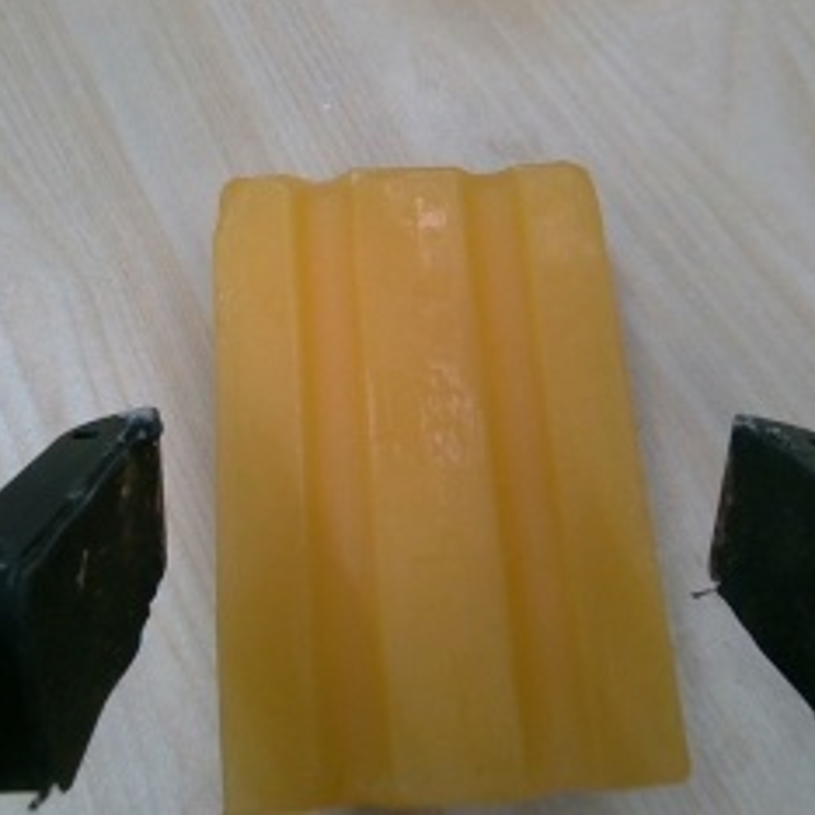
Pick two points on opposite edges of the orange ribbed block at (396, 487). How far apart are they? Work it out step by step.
Real span ≈ 7.1 cm
Edges: (217, 496), (641, 476)
Apparent span = sqrt((641 - 217)^2 + (496 - 476)^2) = 424 px
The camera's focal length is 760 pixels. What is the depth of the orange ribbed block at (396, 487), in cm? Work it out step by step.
Distance from the camera = focal length * real span / apparent span = 760 * 7.1 / 424 = 12.7 cm
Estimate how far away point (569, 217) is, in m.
0.138
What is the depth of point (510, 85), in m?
0.179
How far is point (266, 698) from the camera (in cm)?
11.7
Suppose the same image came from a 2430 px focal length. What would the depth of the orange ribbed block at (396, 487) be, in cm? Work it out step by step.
Distance from the camera = focal length * real span / apparent span = 2430 * 7.1 / 424 = 40.7 cm
